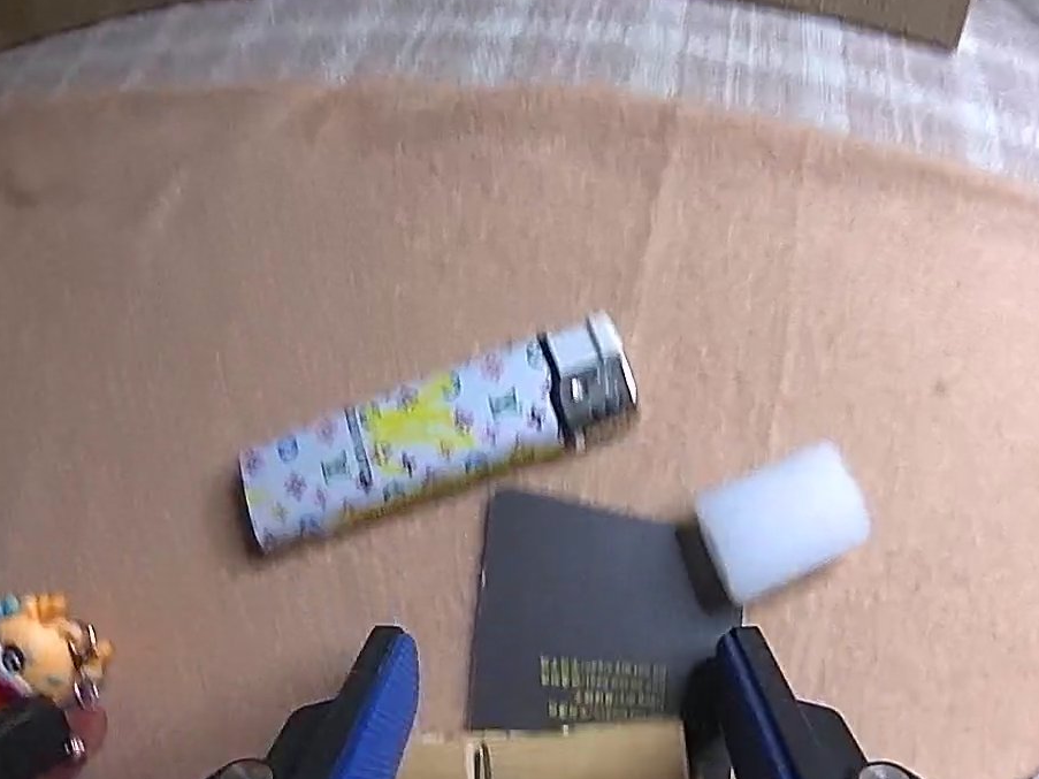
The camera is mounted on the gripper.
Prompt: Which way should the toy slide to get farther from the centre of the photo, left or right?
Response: left

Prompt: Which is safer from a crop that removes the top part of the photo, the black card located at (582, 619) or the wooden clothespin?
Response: the wooden clothespin

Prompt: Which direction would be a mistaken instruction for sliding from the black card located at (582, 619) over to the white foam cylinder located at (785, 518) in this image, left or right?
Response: left

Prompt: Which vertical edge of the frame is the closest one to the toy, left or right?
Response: left

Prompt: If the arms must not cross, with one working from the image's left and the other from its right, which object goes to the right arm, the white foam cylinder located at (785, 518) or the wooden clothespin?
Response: the white foam cylinder

